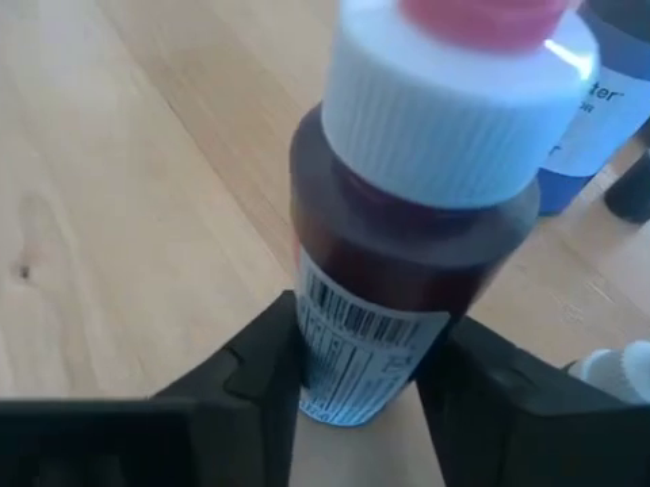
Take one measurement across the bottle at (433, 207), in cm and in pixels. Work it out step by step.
True span ≈ 3.1 cm
Opposite edges: (289, 155), (522, 239)
Span in the image = √((522 − 289)² + (239 − 155)²) = 248 px
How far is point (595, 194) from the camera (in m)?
0.17
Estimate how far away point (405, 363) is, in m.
0.08
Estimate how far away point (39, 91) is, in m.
0.17
